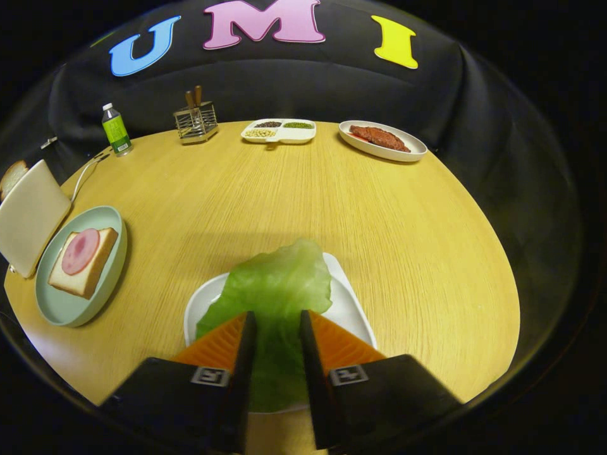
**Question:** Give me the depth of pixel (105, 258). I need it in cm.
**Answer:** 15.8cm

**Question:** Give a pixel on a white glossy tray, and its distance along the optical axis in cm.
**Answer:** (354, 303), 14.9cm

